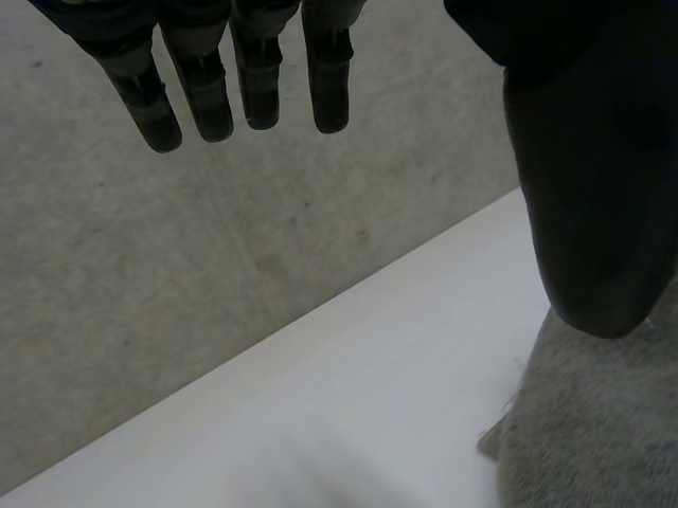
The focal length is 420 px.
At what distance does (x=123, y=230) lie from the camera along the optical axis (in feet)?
1.941

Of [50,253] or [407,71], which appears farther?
[407,71]

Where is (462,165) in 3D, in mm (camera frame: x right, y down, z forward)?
(257, -193, 870)

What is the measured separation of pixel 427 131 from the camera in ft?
2.720

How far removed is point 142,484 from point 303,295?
36.2cm

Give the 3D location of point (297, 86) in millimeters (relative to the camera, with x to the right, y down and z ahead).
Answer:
(-73, -293, 707)

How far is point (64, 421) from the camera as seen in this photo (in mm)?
559

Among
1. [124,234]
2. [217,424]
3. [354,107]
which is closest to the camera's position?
[217,424]

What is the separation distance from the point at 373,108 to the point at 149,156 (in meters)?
0.402

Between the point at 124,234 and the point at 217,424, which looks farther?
the point at 124,234

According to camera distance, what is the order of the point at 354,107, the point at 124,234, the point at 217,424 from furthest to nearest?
the point at 354,107
the point at 124,234
the point at 217,424

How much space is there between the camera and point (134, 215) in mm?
597

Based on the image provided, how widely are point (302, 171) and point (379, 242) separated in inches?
7.69

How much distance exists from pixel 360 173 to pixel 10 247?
537mm

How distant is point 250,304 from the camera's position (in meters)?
0.673

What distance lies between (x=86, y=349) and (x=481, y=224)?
2.262 ft

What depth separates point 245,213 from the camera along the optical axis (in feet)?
2.196

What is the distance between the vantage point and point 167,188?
0.617 metres

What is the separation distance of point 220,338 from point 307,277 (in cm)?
17.3

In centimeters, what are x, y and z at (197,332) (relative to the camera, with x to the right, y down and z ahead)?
(-21.8, 11.6, 63.6)

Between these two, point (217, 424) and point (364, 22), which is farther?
point (364, 22)

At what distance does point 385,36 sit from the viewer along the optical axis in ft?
2.575

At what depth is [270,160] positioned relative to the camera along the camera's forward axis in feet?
2.257
